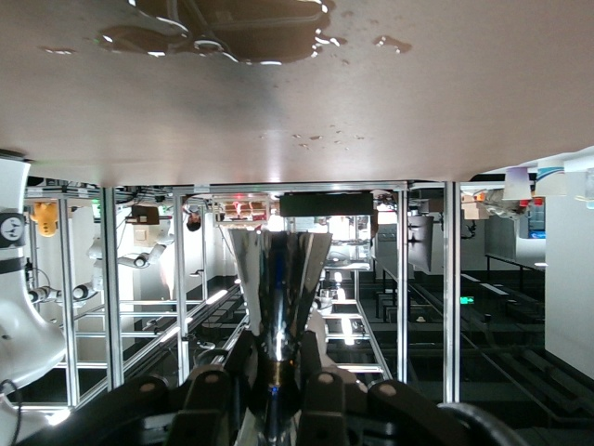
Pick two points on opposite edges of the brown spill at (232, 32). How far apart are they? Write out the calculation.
True size ≈ 12.2 cm
Endpoints: (99, 32), (322, 32)
Apparent size = 322 − 99 = 223 px
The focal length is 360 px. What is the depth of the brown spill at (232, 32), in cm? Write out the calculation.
Depth = focal length × true size / apparent size = 360 × 12.2 / 223 = 19.7 cm
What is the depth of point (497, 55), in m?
0.236
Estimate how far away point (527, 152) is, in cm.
66.2
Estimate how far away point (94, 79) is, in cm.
26.1
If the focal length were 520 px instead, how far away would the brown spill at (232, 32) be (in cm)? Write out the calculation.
Depth = focal length × true size / apparent size = 520 × 12.2 / 223 = 28.4 cm
